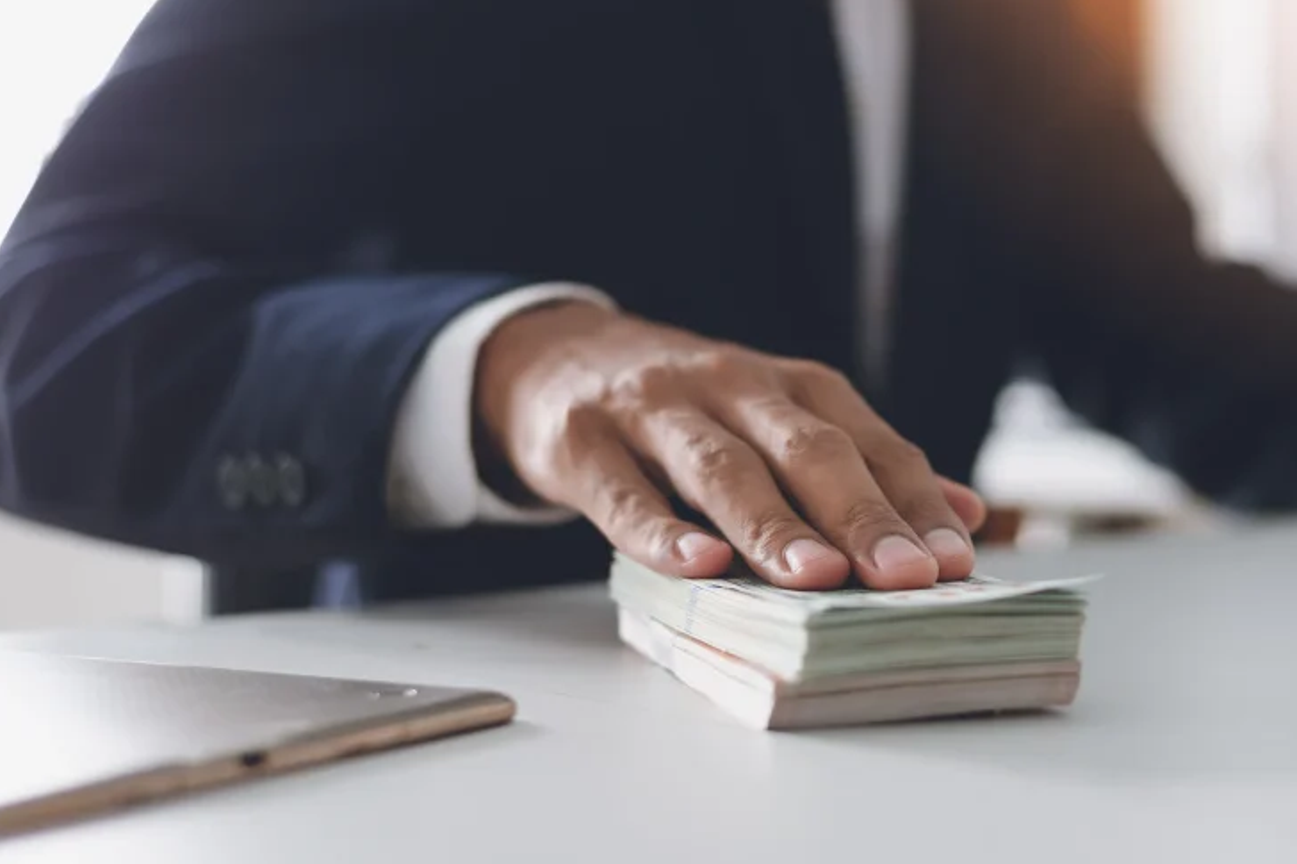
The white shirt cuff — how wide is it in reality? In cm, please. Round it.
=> The white shirt cuff: about 8 centimetres.
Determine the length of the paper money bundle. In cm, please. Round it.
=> close to 14 centimetres
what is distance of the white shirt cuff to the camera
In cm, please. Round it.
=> About 98 centimetres from the camera.
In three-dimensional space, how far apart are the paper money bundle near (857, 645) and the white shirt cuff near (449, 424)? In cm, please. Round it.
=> About 27 centimetres apart.
